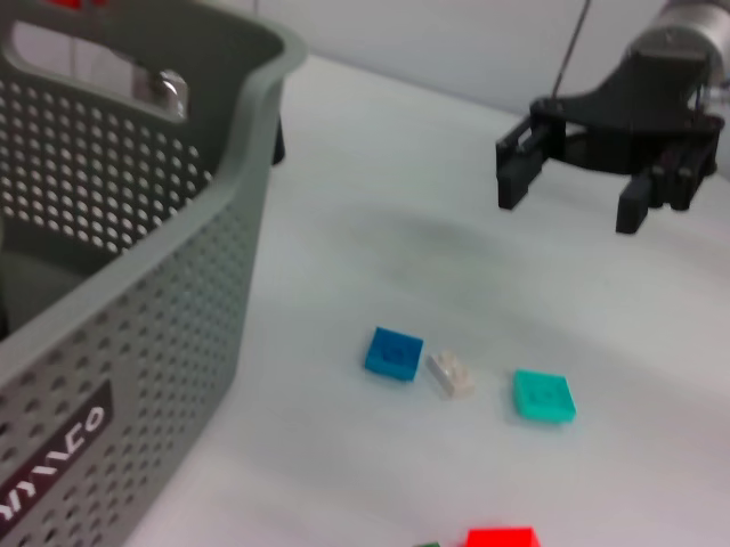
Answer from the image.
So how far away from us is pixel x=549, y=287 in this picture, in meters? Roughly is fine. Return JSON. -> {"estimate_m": 0.54}
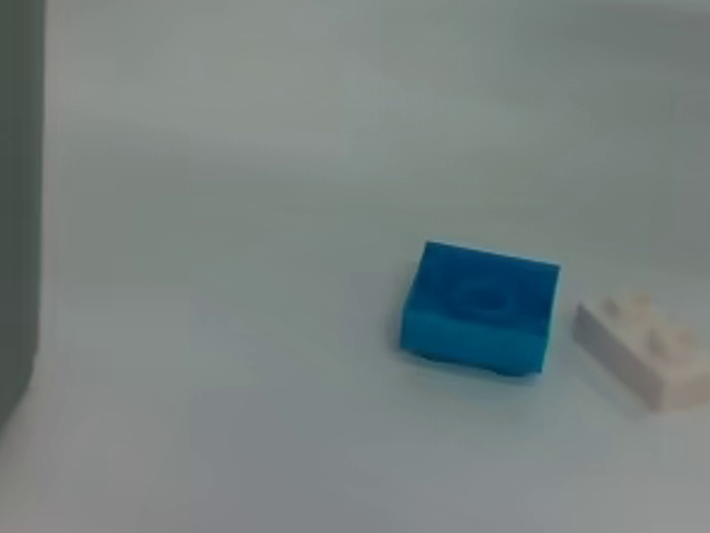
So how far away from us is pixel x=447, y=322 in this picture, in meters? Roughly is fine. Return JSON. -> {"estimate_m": 0.31}
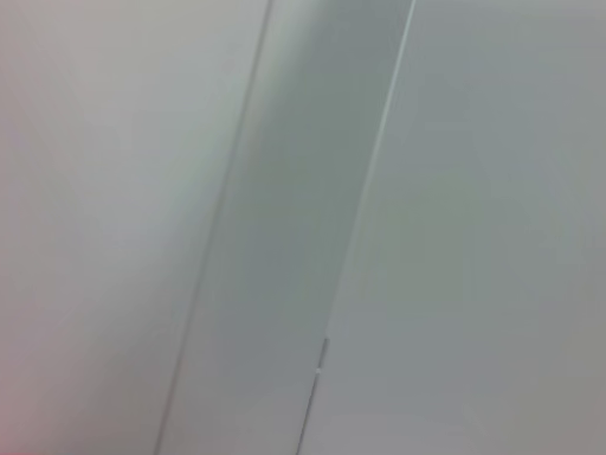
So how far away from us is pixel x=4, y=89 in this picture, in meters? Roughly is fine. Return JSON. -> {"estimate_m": 0.38}
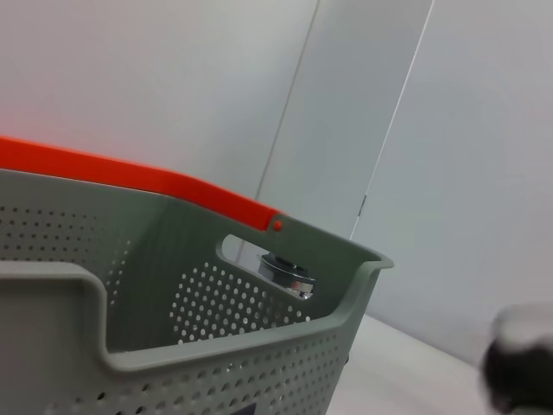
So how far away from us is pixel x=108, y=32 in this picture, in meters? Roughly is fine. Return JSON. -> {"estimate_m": 0.44}
